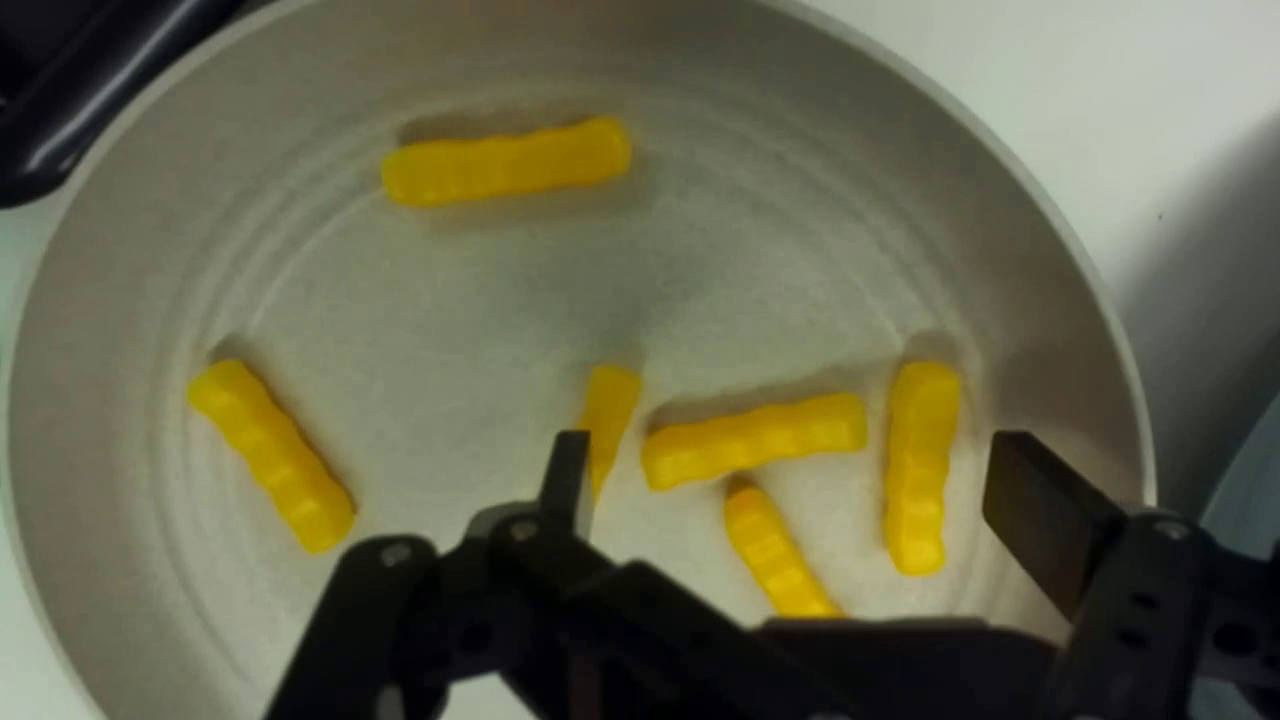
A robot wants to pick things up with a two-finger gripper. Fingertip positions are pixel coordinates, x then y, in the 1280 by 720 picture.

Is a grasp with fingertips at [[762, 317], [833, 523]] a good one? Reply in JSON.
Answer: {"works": true}

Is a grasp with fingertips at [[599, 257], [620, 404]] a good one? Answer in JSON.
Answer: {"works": false, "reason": "misses"}

